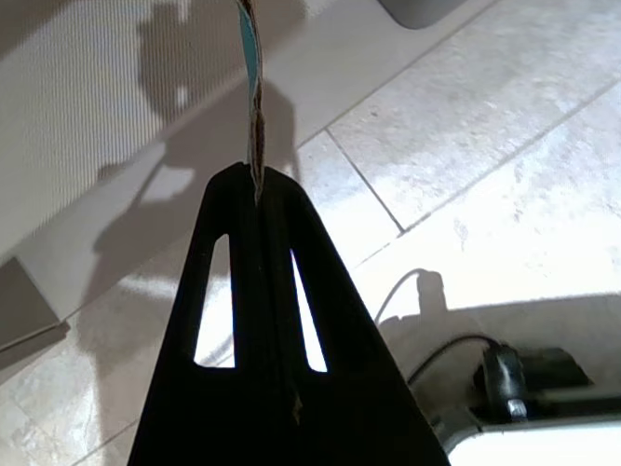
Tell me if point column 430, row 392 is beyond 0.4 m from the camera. Yes.
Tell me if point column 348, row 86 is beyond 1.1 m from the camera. No.
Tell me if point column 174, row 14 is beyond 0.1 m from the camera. Yes.
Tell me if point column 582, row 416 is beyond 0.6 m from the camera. No.
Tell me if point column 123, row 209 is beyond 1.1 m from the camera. No.
